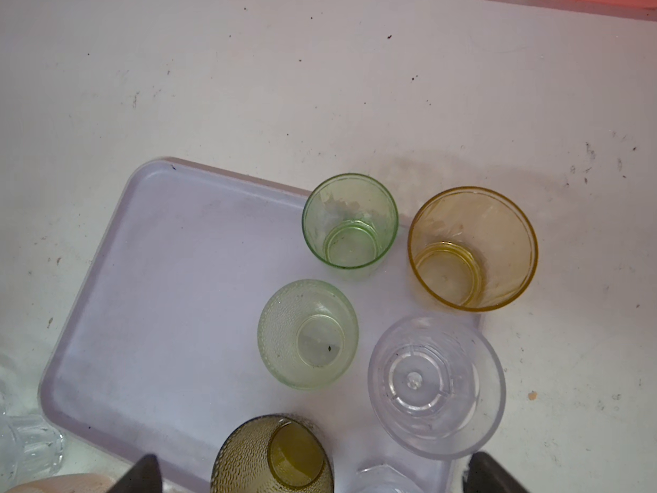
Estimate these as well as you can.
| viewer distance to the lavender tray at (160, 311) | 34.9 centimeters |
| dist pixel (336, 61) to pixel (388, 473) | 39.8 centimeters |
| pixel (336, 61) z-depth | 42.3 centimeters |
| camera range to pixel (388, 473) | 28.7 centimeters |
